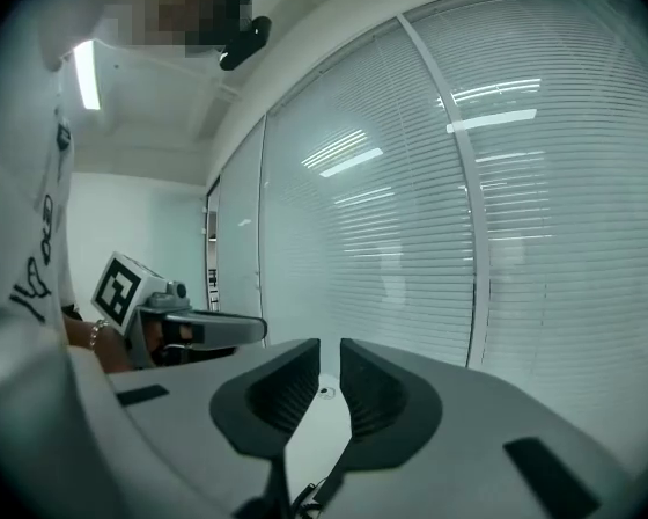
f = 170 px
Query: Camera-to-point at (433, 264) range?
Result: About 43.3 cm
Query: What's the spatial distance between the point at (446, 154) and the point at (341, 183)?
Result: About 38.3 cm
Query: As seen in the photo, which lies farther from the camera: the point at (446, 154) or the point at (341, 183)?
Result: The point at (341, 183)
Query: how far away is the point at (241, 104) from the camera in this shot
Result: About 156.2 cm
Query: Estimate the real-world distance between the point at (318, 192) and the point at (455, 345).
Result: About 74.8 cm
Query: What's the distance from my viewpoint to the point at (455, 345)?
Result: About 38.3 cm
